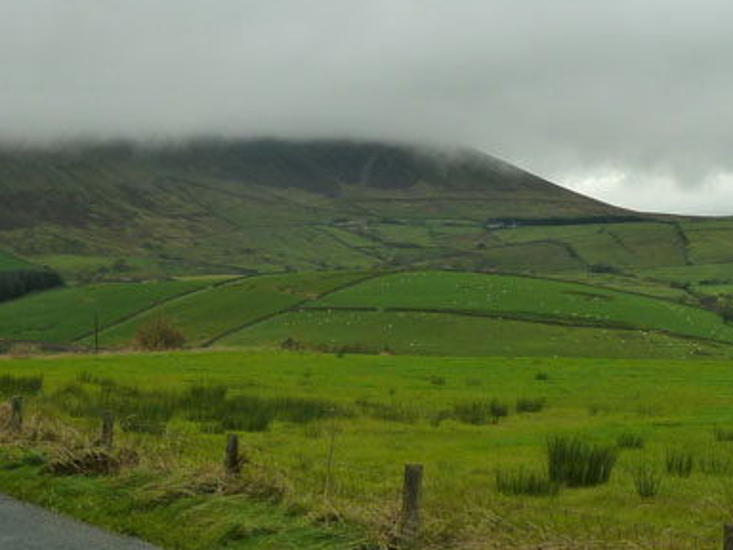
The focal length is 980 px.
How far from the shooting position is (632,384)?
49.9 metres

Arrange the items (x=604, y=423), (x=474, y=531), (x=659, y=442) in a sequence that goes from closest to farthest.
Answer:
(x=474, y=531) < (x=659, y=442) < (x=604, y=423)

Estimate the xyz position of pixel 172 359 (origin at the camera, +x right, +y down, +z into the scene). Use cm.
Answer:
(-1415, 619, 7064)

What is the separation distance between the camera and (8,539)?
15183 millimetres

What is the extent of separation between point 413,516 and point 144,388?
32459mm

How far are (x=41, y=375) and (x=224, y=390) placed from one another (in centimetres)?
1542

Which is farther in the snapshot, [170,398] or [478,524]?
[170,398]

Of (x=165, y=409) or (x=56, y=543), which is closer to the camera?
(x=56, y=543)

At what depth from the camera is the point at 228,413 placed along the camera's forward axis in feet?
114

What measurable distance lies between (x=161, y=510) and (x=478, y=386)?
3399 cm

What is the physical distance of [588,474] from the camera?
21.7 m

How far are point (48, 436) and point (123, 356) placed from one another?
55.9 m

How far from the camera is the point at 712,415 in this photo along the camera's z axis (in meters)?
36.0

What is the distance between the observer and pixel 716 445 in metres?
28.2

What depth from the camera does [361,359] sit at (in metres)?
69.7

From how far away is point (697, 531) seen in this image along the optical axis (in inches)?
670

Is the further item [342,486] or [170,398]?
[170,398]

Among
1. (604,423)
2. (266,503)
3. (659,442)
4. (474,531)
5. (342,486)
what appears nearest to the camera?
(474,531)

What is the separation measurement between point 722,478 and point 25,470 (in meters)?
15.1

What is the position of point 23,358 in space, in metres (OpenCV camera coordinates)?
(-27.11, 6.64, 75.72)

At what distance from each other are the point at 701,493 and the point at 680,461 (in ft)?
10.8

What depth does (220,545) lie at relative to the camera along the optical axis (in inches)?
586

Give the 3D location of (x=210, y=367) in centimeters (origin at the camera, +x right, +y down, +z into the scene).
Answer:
(-981, 580, 6111)
